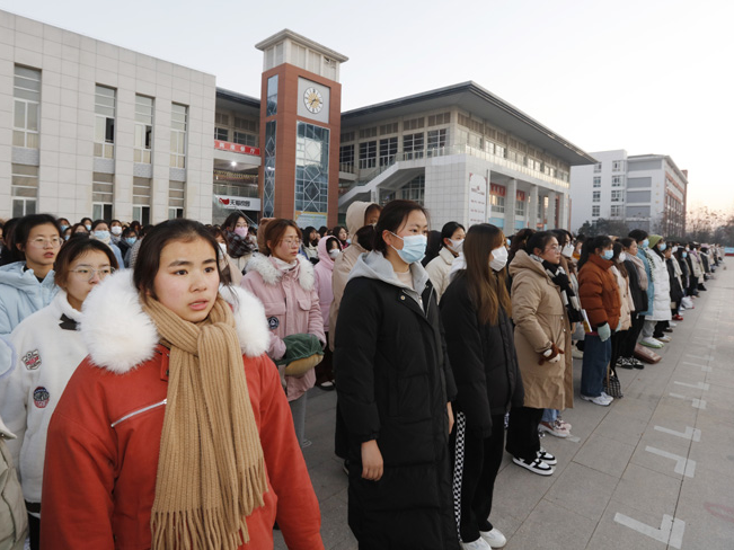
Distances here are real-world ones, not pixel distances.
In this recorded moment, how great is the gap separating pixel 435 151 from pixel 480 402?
33935 mm

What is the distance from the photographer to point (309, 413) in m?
4.72

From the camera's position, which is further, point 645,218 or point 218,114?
point 645,218

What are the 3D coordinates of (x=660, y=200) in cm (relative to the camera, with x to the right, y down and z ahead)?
(5510, -1411, 7992)

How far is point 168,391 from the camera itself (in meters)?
1.25

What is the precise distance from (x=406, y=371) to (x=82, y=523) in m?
1.43

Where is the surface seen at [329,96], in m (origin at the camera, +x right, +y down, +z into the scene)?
(-3.06, -14.59, 33.96)

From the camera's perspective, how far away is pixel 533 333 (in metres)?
3.59

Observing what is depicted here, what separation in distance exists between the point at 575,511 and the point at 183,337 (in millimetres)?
3196

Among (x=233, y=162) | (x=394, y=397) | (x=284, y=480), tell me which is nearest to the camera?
(x=284, y=480)

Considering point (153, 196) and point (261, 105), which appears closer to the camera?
point (153, 196)

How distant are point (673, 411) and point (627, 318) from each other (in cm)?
132

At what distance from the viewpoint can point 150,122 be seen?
22445 millimetres

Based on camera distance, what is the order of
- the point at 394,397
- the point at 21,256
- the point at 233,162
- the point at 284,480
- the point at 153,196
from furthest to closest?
the point at 233,162 → the point at 153,196 → the point at 21,256 → the point at 394,397 → the point at 284,480

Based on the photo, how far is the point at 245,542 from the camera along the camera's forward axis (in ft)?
4.41

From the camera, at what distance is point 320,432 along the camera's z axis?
4262mm

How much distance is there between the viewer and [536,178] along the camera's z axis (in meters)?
43.3

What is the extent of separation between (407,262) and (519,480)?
2320 millimetres

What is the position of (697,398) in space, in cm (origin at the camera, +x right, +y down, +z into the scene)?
(435, 163, 562)

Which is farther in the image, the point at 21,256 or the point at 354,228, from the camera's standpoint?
the point at 354,228

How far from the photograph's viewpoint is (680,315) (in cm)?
1207

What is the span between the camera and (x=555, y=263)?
4023 mm

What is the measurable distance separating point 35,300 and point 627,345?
7820mm
